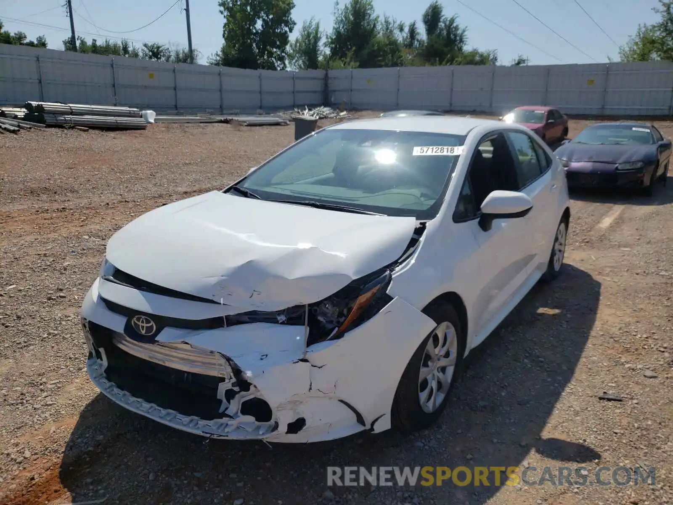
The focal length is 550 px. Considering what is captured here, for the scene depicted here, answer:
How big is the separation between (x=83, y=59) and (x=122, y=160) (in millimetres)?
15861

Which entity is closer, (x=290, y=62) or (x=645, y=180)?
(x=645, y=180)

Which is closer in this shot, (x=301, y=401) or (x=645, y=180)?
(x=301, y=401)

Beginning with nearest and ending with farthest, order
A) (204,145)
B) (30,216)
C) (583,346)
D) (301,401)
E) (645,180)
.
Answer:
(301,401) < (583,346) < (30,216) < (645,180) < (204,145)

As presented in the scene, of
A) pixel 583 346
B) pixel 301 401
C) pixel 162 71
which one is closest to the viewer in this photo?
pixel 301 401

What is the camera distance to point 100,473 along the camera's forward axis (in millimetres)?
2721

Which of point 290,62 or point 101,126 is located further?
point 290,62

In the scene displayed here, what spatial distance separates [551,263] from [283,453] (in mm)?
3575

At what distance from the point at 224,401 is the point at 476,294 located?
1.68 meters

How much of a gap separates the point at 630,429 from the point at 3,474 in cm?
338

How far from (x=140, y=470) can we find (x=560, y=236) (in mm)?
4465

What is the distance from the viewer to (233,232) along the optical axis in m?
3.01

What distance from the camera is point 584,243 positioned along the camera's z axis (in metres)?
7.18

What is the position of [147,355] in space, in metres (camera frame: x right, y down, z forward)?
(-0.91, 0.50, 2.65)

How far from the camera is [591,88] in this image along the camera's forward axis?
28.8m

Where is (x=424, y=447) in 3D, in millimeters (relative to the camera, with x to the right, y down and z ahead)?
(477, 1057, 2980)

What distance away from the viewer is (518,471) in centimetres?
283

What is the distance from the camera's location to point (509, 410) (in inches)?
133

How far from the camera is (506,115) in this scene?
18172mm

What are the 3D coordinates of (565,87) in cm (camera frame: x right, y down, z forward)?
(1230, -888, 2950)

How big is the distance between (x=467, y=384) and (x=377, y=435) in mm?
907

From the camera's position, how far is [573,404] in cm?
344

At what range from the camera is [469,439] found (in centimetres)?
308
